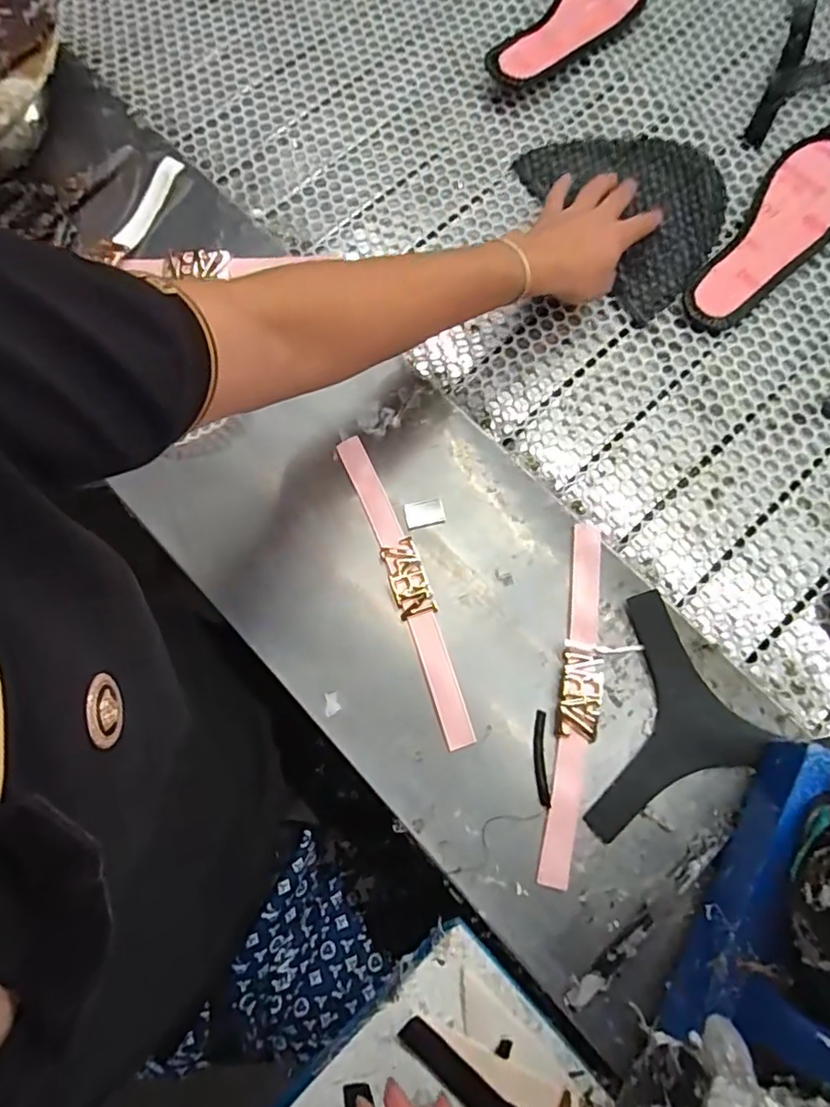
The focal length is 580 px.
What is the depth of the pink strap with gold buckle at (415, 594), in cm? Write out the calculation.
Edges: (353, 437), (468, 747)
True span ≈ 25.4 cm
Span in the image = √((468 - 353)² + (747 - 437)²) = 331 px
Depth = focal length × true span / span in the image = 580 × 25.4 / 331 = 44.5 cm
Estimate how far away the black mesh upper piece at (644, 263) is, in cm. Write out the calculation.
Edges: (529, 150), (659, 314)
True span ≈ 19.6 cm
Span in the image = √((659 - 529)² + (314 - 150)²) = 209 px
Depth = focal length × true span / span in the image = 580 × 19.6 / 209 = 54.4 cm
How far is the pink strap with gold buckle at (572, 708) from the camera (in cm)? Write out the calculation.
Edges: (597, 526), (558, 889)
True span ≈ 26.2 cm
Span in the image = √((597 - 558)² + (889 - 526)²) = 365 px
Depth = focal length × true span / span in the image = 580 × 26.2 / 365 = 41.6 cm
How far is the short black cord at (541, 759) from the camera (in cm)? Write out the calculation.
Edges: (539, 709), (544, 809)
True span ≈ 7.1 cm
Span in the image = √((544 - 539)² + (809 - 709)²) = 100 px
Depth = focal length × true span / span in the image = 580 × 7.1 / 100 = 41.2 cm
